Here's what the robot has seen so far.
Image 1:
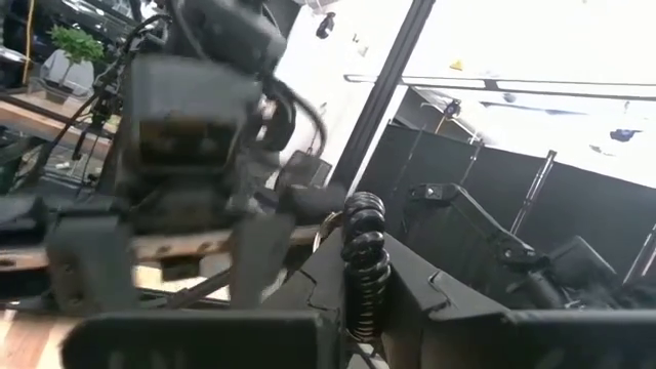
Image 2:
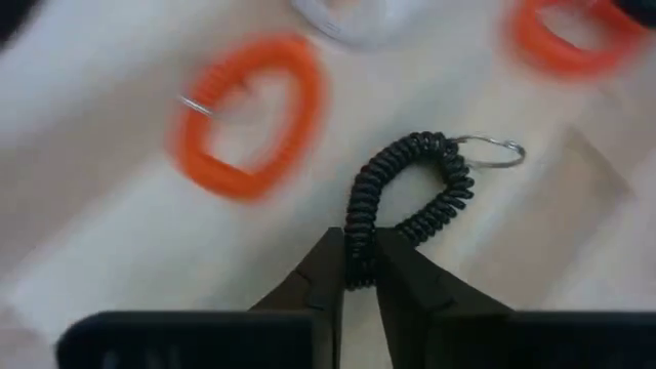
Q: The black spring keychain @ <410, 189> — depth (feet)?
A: I'd say 0.3 feet.
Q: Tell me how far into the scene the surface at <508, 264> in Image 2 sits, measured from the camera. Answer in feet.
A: 0.4 feet from the camera.
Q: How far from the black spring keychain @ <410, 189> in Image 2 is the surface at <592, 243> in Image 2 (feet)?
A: approx 0.2 feet
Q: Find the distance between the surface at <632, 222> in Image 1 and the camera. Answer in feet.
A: Depth: 5.2 feet.
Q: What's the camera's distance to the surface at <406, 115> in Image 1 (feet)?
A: Estimated at 14.1 feet.
